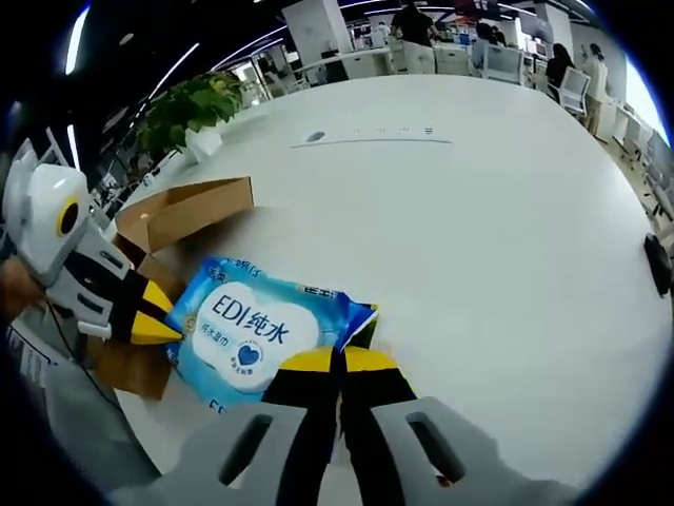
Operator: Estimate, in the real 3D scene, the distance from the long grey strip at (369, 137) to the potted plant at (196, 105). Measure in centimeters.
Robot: It comes to 51.1 cm.
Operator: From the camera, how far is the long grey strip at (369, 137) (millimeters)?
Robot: The long grey strip at (369, 137) sits about 334 mm away.
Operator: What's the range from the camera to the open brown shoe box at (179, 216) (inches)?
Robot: About 7.0 in.
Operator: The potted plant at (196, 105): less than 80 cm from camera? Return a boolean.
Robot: True
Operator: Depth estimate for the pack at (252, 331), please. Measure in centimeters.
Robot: The depth is 13.6 cm.
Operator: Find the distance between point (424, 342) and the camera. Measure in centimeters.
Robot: 14.0 cm.
